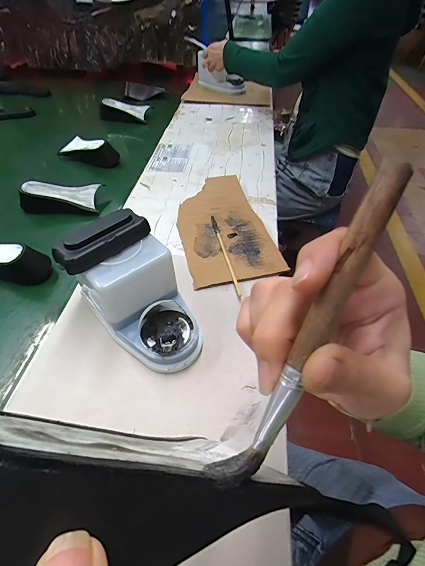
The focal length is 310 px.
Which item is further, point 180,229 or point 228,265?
point 180,229

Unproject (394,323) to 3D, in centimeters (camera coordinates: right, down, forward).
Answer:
(8.7, 2.0, 14.7)

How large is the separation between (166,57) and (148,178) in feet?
2.456

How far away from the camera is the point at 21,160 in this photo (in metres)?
0.780

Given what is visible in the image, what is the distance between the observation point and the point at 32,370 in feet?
1.210

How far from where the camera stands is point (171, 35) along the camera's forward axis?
107.9 centimetres

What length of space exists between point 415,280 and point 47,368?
1.725 metres

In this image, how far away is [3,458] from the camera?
3.30 inches

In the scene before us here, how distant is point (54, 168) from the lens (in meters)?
0.749

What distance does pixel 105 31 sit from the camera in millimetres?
1096

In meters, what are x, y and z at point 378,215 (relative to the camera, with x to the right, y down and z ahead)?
(0.059, -0.024, 0.110)

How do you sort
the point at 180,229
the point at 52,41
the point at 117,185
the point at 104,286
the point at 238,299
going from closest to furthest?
the point at 104,286 → the point at 238,299 → the point at 180,229 → the point at 117,185 → the point at 52,41

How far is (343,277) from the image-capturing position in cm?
11.4

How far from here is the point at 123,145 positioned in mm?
1451

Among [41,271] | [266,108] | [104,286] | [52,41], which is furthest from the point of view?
[52,41]

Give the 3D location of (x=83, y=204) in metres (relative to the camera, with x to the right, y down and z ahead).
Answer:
(-0.255, -0.156, 0.607)

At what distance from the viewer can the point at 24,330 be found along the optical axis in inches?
17.04

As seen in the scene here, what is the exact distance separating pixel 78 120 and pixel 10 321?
121.3cm

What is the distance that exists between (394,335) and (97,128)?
150.8 cm

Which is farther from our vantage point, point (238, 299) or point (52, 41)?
point (52, 41)

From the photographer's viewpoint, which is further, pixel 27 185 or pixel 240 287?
pixel 27 185

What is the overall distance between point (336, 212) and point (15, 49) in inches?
52.48

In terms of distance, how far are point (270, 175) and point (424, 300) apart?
124.2cm
